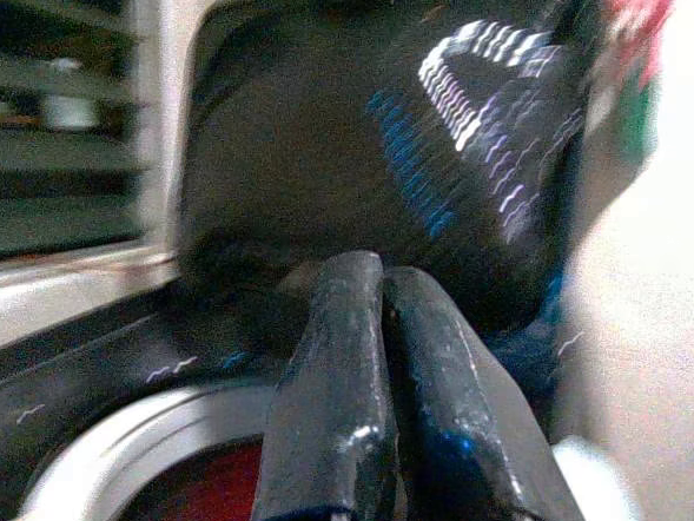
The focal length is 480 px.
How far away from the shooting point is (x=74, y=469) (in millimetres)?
486

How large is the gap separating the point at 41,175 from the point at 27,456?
59.0cm

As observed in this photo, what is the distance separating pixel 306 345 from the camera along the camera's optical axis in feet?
0.227

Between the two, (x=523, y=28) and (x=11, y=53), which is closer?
(x=523, y=28)

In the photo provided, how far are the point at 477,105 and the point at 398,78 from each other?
3.06 inches

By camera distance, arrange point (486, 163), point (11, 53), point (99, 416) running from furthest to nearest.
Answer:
point (11, 53) → point (99, 416) → point (486, 163)

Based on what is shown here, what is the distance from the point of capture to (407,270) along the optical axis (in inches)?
3.58

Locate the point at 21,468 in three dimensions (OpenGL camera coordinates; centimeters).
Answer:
(-31.7, -20.2, -45.5)

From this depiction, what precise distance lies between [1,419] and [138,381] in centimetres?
14.2

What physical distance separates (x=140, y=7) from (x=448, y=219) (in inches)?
30.61

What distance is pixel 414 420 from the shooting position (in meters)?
0.061

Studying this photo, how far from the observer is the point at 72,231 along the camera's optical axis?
0.884 meters

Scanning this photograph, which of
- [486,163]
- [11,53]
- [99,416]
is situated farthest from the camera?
[11,53]

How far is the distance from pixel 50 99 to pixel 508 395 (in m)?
1.031

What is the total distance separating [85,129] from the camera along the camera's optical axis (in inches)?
35.16

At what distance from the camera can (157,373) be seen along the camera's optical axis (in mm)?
599

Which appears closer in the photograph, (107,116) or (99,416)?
(99,416)

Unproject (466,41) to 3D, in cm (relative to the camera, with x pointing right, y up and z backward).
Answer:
(10.4, 19.4, -41.7)

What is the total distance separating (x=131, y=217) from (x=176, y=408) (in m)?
0.534

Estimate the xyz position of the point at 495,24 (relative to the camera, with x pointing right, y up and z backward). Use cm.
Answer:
(12.9, 20.8, -41.3)

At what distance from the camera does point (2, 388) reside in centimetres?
48.8

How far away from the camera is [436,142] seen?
0.423 m

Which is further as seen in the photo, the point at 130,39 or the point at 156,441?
the point at 130,39
